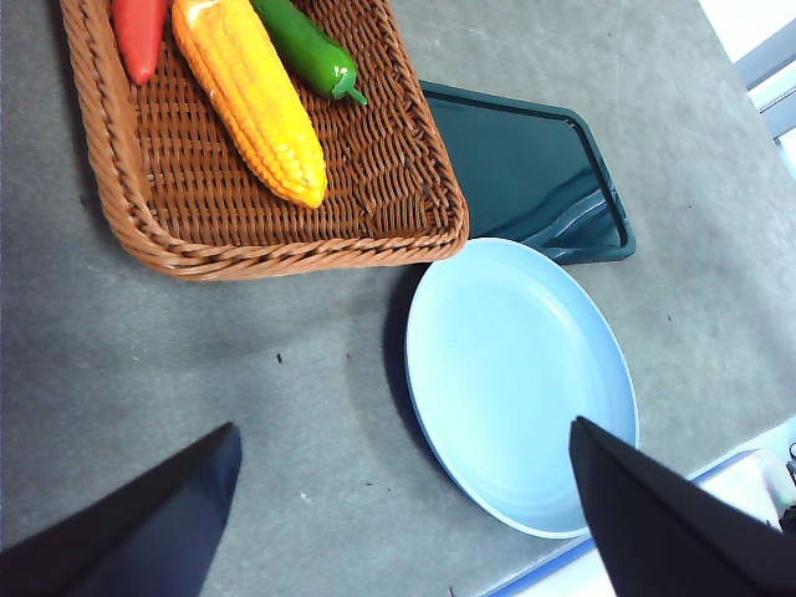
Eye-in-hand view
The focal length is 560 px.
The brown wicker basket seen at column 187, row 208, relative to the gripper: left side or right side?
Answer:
Left
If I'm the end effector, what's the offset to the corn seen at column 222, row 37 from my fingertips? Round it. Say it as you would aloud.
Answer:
Left: ten centimetres, up: ten centimetres, forward: twenty-two centimetres
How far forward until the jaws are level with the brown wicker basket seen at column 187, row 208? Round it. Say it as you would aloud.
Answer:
Nineteen centimetres
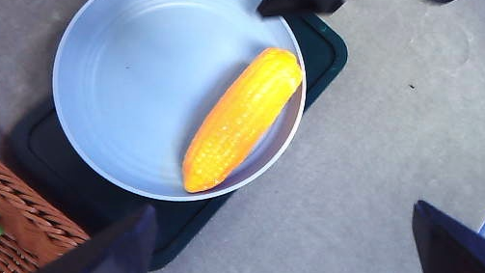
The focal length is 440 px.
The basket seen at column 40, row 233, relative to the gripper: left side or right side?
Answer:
Left
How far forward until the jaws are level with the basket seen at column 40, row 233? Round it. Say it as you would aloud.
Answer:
Fourteen centimetres
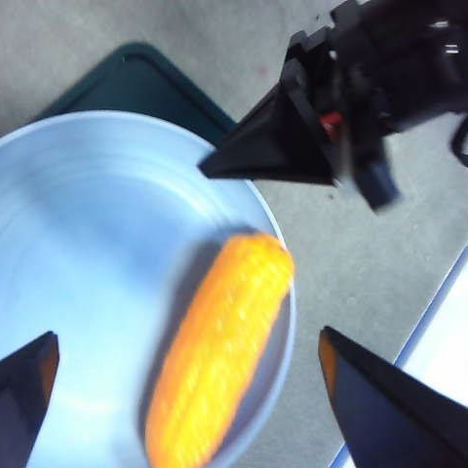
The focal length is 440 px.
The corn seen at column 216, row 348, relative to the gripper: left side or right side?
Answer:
Right
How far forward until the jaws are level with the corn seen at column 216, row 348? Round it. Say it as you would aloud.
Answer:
Ten centimetres
